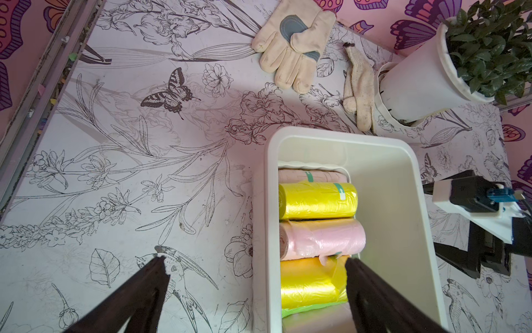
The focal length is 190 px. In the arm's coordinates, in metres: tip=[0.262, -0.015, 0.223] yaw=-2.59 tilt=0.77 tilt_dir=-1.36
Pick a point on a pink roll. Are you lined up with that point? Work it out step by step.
Pink roll: at (320, 238)
Going straight down, the gripper lands at: (216, 231)
Gap right in the picture ≈ 0.126 m
Gap up in the picture ≈ -0.005 m
Picture right, in the arm's axes = (cos(yaw), sin(yaw)) = (cos(-2.59), sin(-2.59)) = (-0.852, -0.524)
Picture up, in the arm's axes = (-sin(yaw), cos(yaw)) = (0.524, -0.852)
Move = gap right × picture right + gap up × picture up = 0.126 × (-0.852, -0.524) + (-0.005) × (0.524, -0.852) = (-0.110, -0.062) m
Target = tip + move = (0.262, -0.015) + (-0.110, -0.062) = (0.152, -0.077) m
Length of the move = √((-0.110)² + (-0.062)²) = 0.126 m
Lined up (within 0.02 m)? 0.126 ≥ 0.02, so no
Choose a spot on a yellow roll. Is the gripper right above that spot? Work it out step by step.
Yellow roll: at (307, 200)
Going straight down, the gripper lands at: (216, 231)
Gap right in the picture ≈ 0.112 m
Gap up in the picture ≈ 0.041 m
Picture right, in the arm's axes = (cos(yaw), sin(yaw)) = (cos(-2.59), sin(-2.59)) = (-0.852, -0.524)
Picture up, in the arm's axes = (-sin(yaw), cos(yaw)) = (0.524, -0.852)
Move = gap right × picture right + gap up × picture up = 0.112 × (-0.852, -0.524) + 0.041 × (0.524, -0.852) = (-0.074, -0.094) m
Target = tip + move = (0.262, -0.015) + (-0.074, -0.094) = (0.188, -0.109) m
Length of the move = √((-0.074)² + (-0.094)²) = 0.120 m
Lined up (within 0.02 m)? 0.120 ≥ 0.02, so no
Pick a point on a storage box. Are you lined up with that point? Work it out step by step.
Storage box: at (377, 161)
Going straight down, the gripper lands at: (216, 231)
Gap right in the picture ≈ 0.222 m
Gap up in the picture ≈ 0.095 m
Picture right, in the arm's axes = (cos(yaw), sin(yaw)) = (cos(-2.59), sin(-2.59)) = (-0.852, -0.524)
Picture up, in the arm's axes = (-sin(yaw), cos(yaw)) = (0.524, -0.852)
Move = gap right × picture right + gap up × picture up = 0.222 × (-0.852, -0.524) + 0.095 × (0.524, -0.852) = (-0.139, -0.197) m
Target = tip + move = (0.262, -0.015) + (-0.139, -0.197) = (0.123, -0.212) m
Length of the move = √((-0.139)² + (-0.197)²) = 0.241 m
Lined up (within 0.02 m)? 0.241 ≥ 0.02, so no
